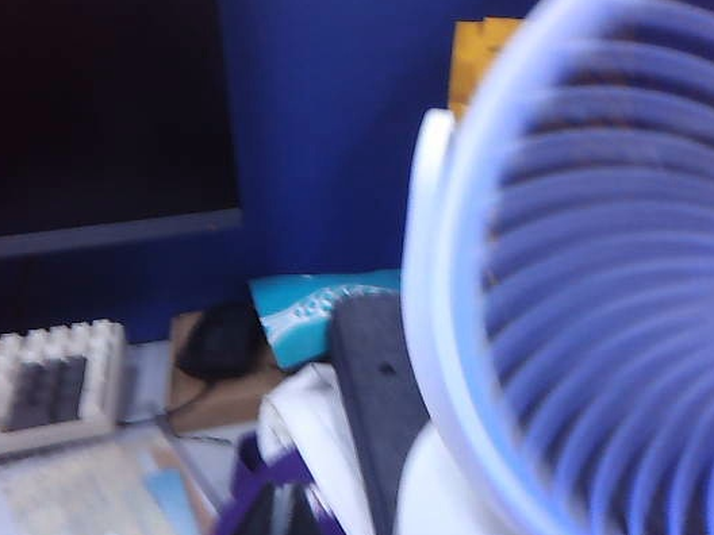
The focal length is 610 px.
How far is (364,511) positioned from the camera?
1.220 ft

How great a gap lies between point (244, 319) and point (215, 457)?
134mm

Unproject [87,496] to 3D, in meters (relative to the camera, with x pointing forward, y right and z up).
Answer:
(0.450, -0.197, -0.167)

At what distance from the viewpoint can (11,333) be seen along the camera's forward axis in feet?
2.005

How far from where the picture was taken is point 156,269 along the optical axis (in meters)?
0.643

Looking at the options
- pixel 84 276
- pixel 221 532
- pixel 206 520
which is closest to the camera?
pixel 221 532

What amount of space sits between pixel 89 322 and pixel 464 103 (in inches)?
17.40

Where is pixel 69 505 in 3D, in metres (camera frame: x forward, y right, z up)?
(0.441, -0.206, -0.171)

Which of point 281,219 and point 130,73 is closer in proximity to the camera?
point 130,73

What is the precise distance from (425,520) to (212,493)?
0.221m

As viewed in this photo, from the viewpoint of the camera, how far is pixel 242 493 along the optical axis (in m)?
0.399

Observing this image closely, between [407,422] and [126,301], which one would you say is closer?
[407,422]

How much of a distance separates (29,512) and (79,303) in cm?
24.6

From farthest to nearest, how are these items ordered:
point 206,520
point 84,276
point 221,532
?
point 84,276 > point 206,520 > point 221,532

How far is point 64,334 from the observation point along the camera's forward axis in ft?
1.907

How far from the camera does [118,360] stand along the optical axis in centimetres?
56.8

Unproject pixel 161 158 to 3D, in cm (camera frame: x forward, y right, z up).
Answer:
(47.7, -15.3, 8.6)

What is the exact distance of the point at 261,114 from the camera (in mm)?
609

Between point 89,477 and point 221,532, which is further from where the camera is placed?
point 89,477

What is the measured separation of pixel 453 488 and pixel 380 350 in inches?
6.20

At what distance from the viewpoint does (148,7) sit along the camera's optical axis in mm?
434

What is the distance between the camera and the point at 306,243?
0.675 m

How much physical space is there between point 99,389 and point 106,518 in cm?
12.3
